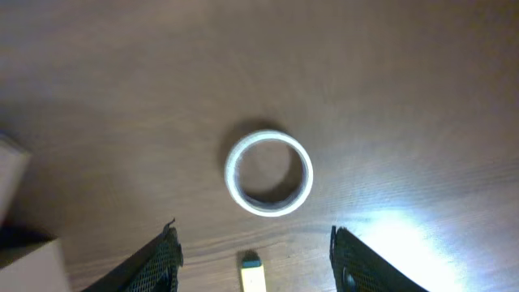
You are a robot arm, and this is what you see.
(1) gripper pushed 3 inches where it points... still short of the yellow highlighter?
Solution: Yes.
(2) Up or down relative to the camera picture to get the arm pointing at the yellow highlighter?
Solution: Move down in the image.
